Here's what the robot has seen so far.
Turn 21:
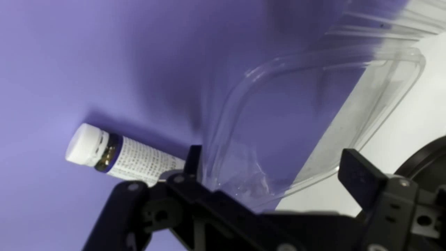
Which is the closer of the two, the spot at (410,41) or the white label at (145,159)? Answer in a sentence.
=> Of the spot at (410,41) and the white label at (145,159), the one in front from the camera's view is the white label at (145,159).
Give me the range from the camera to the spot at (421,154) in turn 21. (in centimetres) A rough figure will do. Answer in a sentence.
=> The spot at (421,154) in turn 21 lies at roughly 32 cm from the camera.
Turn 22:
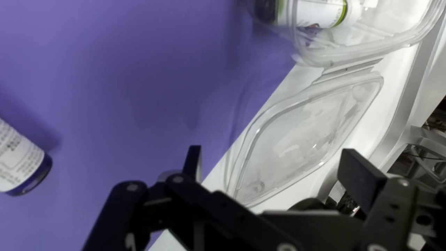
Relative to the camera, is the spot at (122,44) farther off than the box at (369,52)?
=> No
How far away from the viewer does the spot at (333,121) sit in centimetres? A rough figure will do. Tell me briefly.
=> The spot at (333,121) sits 31 cm from the camera.
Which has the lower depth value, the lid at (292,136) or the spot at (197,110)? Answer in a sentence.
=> Of the lid at (292,136) and the spot at (197,110), the one in front from the camera's view is the spot at (197,110).
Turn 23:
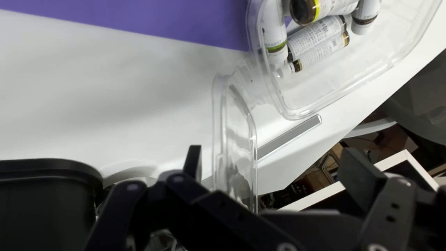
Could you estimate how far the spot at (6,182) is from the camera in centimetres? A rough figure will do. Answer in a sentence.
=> Relative to the camera, the spot at (6,182) sits at a depth of 25 cm.
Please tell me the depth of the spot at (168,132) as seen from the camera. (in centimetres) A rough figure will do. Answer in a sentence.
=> The z-distance from the camera to the spot at (168,132) is 32 cm.
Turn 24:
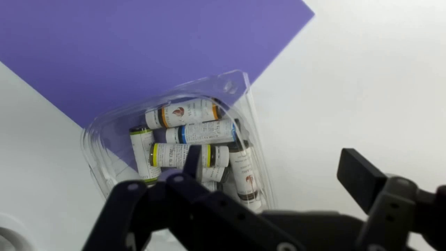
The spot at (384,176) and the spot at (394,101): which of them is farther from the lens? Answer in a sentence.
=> Between the spot at (394,101) and the spot at (384,176), the one that lies farther from the camera is the spot at (394,101).
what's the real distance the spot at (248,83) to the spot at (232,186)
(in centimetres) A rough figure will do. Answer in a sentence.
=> Measured point to point, the spot at (248,83) and the spot at (232,186) are 12 cm apart.
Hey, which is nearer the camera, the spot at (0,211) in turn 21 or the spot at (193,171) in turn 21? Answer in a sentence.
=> Between the spot at (0,211) in turn 21 and the spot at (193,171) in turn 21, the one closer to the camera is the spot at (193,171) in turn 21.
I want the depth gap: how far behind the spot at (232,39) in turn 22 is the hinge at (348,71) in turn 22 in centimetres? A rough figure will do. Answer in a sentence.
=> The depth of the hinge at (348,71) in turn 22 minus the depth of the spot at (232,39) in turn 22 comes out to 10 cm.
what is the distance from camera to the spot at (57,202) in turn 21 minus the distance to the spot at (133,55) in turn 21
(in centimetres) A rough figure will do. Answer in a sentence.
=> The offset in depth of the spot at (57,202) in turn 21 relative to the spot at (133,55) in turn 21 is 3 cm.
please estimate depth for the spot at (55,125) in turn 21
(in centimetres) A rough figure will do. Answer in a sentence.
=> In camera coordinates, the spot at (55,125) in turn 21 has a depth of 14 cm.
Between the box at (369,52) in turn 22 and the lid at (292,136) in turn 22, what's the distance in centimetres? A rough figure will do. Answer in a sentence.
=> The actual distance between the box at (369,52) in turn 22 and the lid at (292,136) in turn 22 is close to 12 cm.
